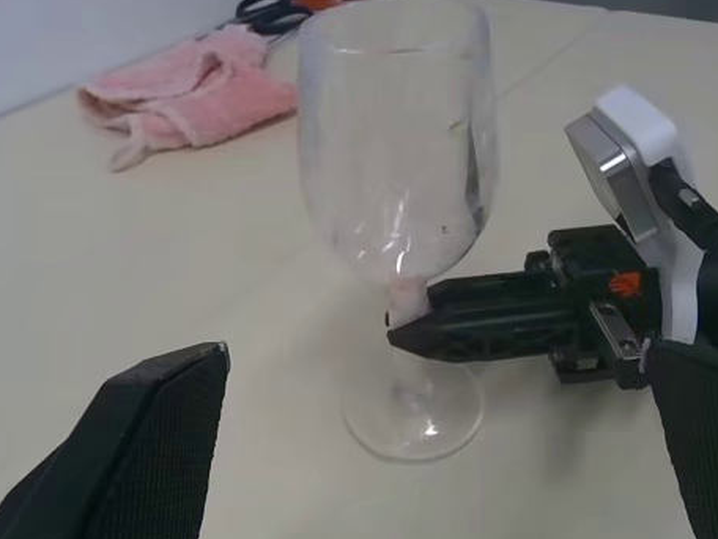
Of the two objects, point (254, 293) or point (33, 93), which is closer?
point (254, 293)

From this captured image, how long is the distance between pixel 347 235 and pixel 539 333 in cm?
9.1

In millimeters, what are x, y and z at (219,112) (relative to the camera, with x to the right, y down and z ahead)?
(-112, -127, 515)

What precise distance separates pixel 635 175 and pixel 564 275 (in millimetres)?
53

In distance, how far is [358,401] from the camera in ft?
0.94

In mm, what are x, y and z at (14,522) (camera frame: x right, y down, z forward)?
(-33, 24, 59)

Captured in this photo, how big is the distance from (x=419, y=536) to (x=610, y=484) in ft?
0.26

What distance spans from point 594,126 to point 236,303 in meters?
0.22

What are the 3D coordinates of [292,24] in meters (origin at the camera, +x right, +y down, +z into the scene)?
(-0.076, -0.285, 0.739)

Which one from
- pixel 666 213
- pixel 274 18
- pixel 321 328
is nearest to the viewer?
pixel 666 213

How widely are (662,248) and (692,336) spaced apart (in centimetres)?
3.7

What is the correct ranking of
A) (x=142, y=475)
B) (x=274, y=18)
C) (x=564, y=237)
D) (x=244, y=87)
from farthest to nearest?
(x=274, y=18)
(x=244, y=87)
(x=564, y=237)
(x=142, y=475)

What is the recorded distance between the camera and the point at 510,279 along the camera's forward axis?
9.66 inches

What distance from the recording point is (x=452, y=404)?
280mm

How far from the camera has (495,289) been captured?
242 mm

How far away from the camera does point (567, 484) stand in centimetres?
24.2

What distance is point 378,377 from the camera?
0.974 feet

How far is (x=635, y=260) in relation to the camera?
228 mm

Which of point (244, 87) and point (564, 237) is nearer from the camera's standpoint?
point (564, 237)

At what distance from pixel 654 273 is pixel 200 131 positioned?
38.4 centimetres

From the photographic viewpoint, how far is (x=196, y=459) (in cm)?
8.6

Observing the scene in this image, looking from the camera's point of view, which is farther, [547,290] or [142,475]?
[547,290]

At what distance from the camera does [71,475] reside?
6.3cm
